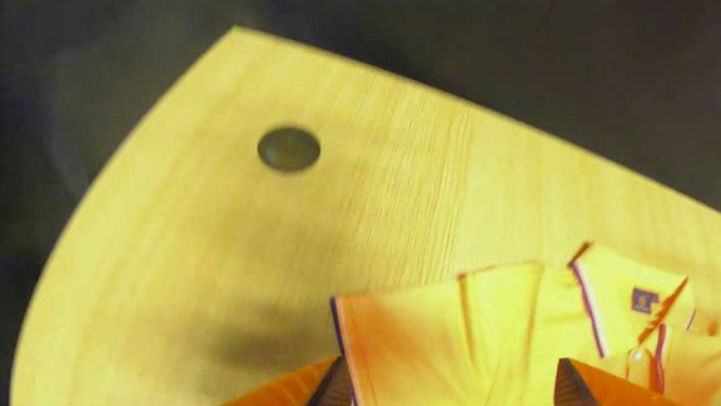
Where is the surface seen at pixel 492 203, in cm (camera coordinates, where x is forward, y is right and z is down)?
(30.5, 10.4, 0.1)

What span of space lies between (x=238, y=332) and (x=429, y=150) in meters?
0.215

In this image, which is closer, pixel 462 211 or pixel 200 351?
pixel 200 351

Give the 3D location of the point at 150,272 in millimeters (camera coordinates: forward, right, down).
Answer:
(232, -139, 50)

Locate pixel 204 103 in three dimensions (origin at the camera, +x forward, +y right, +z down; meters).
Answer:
(0.312, -0.135, -0.091)

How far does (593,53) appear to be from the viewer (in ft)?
0.981

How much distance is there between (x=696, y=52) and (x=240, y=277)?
1.416 feet

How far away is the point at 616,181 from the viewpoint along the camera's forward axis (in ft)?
1.148

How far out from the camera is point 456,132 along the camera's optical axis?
0.341 m

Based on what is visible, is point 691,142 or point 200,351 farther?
point 691,142

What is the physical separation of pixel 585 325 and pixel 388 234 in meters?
0.169

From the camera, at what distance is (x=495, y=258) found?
0.911 feet

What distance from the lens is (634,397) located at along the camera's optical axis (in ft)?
0.308

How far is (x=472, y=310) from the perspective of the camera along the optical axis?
0.251 meters

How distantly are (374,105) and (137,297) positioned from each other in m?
0.256

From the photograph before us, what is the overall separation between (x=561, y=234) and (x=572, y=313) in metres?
0.078

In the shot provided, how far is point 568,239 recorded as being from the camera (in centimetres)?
29.7

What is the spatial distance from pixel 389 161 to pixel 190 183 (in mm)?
153

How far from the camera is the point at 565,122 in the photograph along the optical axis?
368 millimetres

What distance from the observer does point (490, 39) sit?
0.332m
